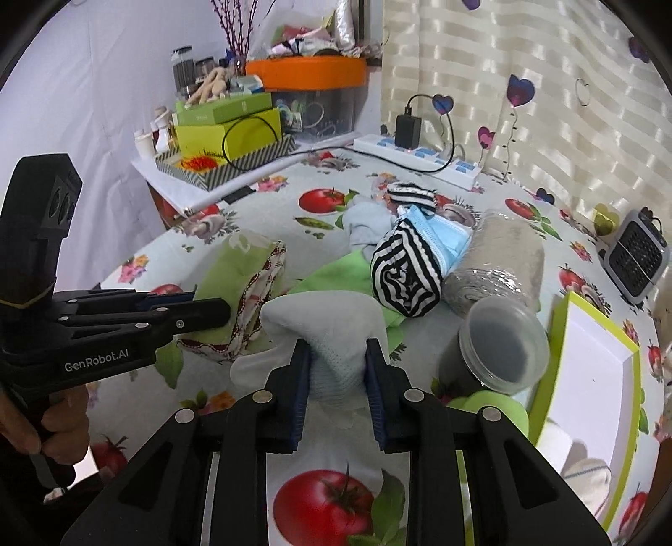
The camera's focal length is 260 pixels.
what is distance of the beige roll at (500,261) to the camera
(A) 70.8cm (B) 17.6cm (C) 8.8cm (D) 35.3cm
(B)
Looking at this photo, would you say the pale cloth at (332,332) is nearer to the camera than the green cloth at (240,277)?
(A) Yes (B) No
(A)
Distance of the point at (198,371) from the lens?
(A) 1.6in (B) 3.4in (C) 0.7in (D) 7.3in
(D)
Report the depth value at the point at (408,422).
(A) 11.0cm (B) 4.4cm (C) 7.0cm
(C)
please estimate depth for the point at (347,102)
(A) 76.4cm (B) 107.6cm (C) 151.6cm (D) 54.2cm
(D)
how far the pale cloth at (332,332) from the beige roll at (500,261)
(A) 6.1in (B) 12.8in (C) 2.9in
(A)
